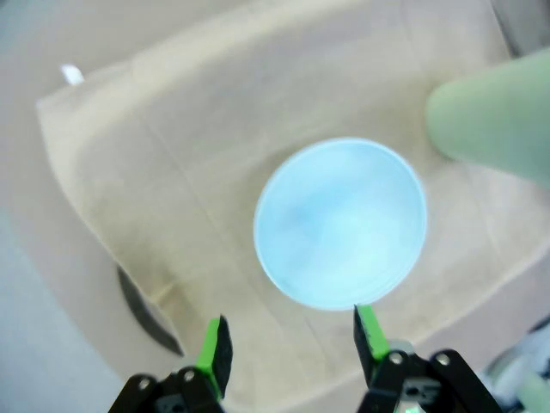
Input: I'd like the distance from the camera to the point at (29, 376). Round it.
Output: 24cm.
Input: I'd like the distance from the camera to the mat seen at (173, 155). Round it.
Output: 21cm.
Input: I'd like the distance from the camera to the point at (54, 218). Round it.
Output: 21cm.
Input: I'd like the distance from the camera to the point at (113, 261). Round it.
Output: 23cm.
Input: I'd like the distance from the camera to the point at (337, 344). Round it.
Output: 27cm.
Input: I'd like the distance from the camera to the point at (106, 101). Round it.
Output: 20cm.
